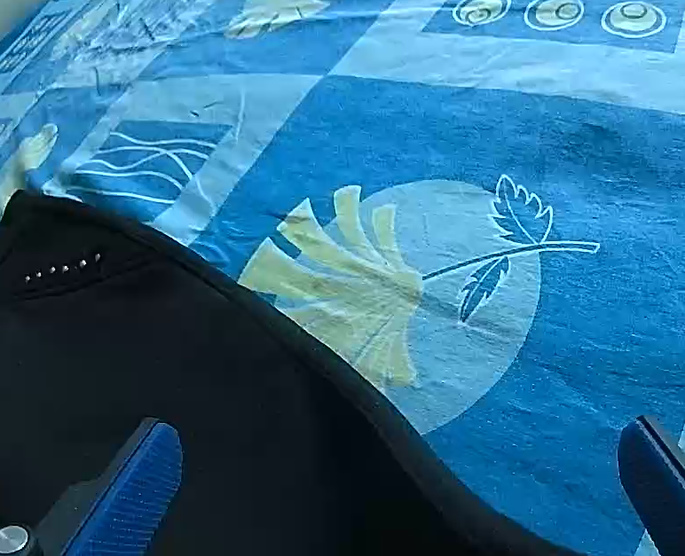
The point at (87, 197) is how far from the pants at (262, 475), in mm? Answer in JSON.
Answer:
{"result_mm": 255}
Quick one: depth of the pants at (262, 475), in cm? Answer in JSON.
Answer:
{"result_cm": 16.7}
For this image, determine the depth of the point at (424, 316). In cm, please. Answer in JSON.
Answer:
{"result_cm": 18.1}
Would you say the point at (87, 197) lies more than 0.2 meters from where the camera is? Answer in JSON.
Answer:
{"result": true}
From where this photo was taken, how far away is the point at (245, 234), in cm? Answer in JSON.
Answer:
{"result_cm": 24.3}
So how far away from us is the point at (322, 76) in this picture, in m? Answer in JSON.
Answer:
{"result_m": 0.288}
